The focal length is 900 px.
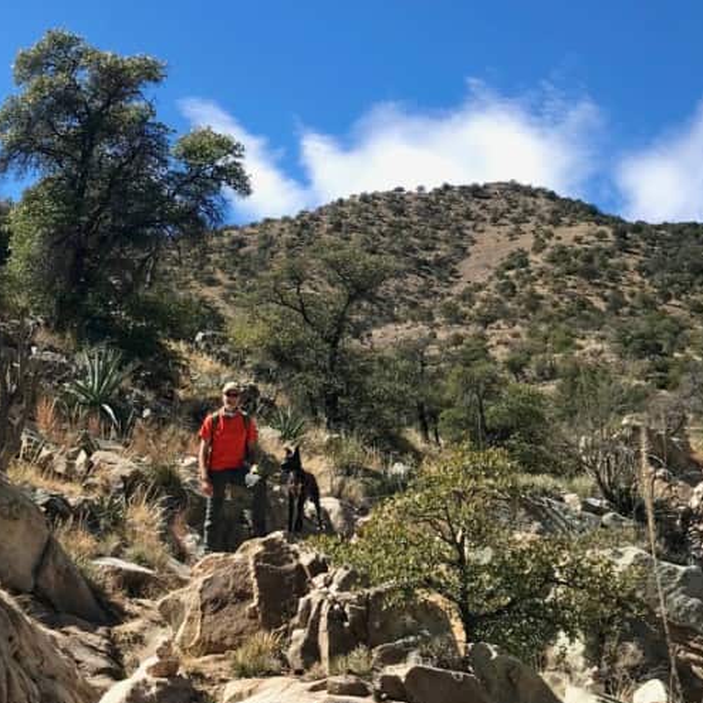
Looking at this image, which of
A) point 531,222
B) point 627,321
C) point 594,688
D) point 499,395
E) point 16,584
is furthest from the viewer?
point 531,222

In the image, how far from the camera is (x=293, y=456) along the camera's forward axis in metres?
11.1

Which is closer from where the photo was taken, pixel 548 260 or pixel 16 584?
pixel 16 584

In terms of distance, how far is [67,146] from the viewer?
69.1ft

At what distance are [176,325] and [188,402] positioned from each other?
9.60 feet

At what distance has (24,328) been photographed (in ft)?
31.1

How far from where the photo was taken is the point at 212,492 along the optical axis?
9.60 metres

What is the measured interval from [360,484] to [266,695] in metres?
11.0

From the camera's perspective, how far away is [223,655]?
20.1 ft

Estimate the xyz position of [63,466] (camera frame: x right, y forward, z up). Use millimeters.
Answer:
(-3411, 10442, -1360)

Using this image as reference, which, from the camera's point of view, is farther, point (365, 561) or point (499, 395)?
point (499, 395)

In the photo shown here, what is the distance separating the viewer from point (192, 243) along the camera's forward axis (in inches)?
881

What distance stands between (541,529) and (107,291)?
39.8ft

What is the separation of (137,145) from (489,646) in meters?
18.1

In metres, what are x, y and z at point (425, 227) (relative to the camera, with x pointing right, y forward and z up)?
(5.54, 69.40, 9.30)

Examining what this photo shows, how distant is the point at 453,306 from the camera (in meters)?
53.5

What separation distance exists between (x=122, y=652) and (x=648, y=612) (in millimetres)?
5838

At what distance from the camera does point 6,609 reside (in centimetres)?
477

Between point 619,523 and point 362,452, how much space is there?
6.24 metres

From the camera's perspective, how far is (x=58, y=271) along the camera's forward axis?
20.1 meters

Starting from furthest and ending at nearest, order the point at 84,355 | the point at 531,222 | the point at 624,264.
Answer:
the point at 531,222 > the point at 624,264 > the point at 84,355

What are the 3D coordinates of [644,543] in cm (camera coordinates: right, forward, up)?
(395, 1229, -260)
